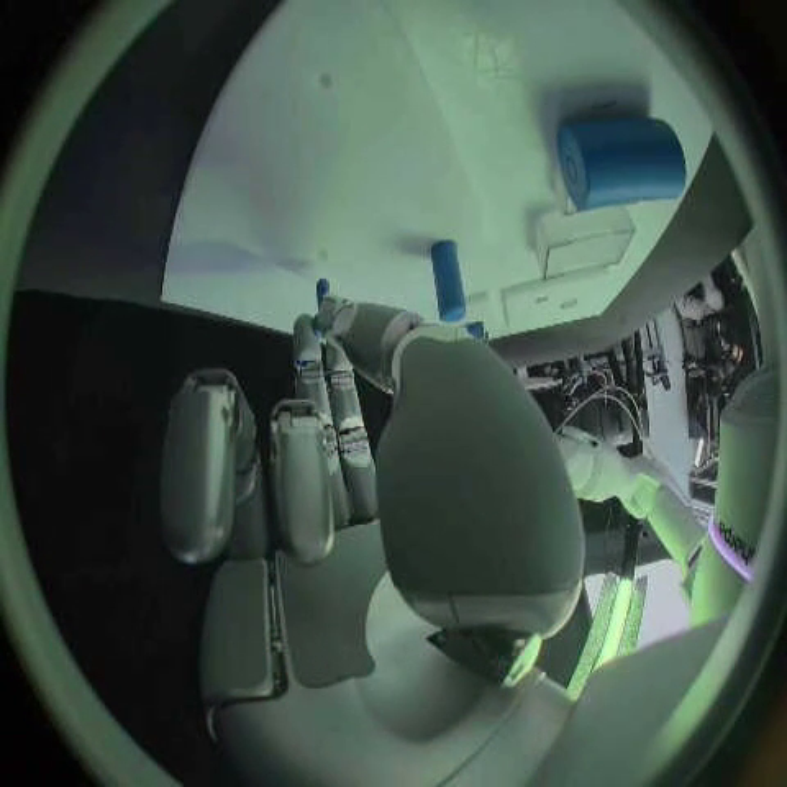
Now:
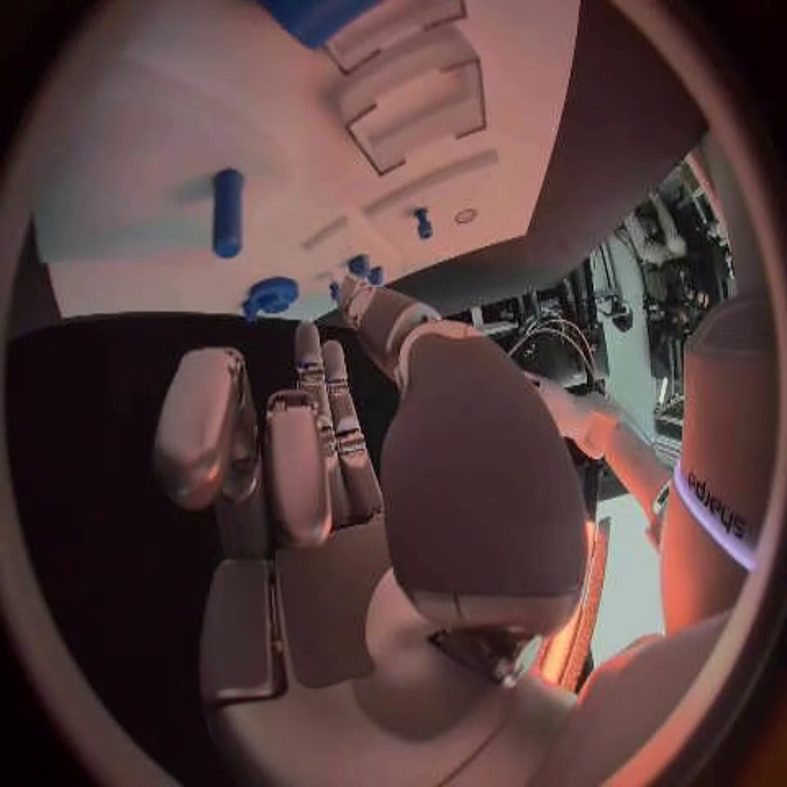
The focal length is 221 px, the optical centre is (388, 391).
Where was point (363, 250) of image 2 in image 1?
[483, 317]
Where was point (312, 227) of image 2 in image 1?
hidden
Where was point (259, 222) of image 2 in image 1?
[424, 280]
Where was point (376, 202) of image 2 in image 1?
[512, 286]
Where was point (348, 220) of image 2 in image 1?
[486, 295]
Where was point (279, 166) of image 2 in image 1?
[473, 246]
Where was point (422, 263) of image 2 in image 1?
[515, 331]
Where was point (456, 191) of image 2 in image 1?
[571, 288]
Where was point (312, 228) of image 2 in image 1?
hidden
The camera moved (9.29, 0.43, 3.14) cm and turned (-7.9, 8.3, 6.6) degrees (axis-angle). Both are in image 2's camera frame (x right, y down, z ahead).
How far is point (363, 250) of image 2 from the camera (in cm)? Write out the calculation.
Same point in image 1: (483, 317)
Lens distortion: too large to triangulate
Estimated depth ~ 21.2 cm
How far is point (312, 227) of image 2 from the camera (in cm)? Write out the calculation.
Same point in image 1: hidden, so can't triangulate
Estimated depth ~ 16.2 cm
